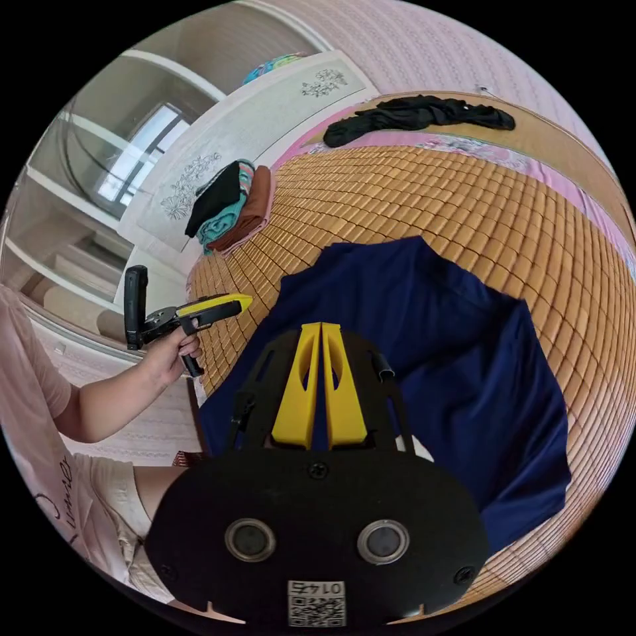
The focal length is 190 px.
What's the z-distance of the spot at (275, 204) from the camera (centimeters)?
Answer: 60.9
Looking at this photo, is the spot at (334, 317) or the spot at (451, 395) farther from where the picture was taken?
Answer: spot at (334, 317)
Could you estimate how far the spot at (428, 207) is from the camera (centimeters)?
Answer: 26.0
How far are the spot at (451, 395) and the spot at (334, 317) from each other (centimeters)?
Answer: 19.2
From the camera's point of view, which is nearer: the spot at (318, 238) or the spot at (434, 312)?
Answer: spot at (434, 312)
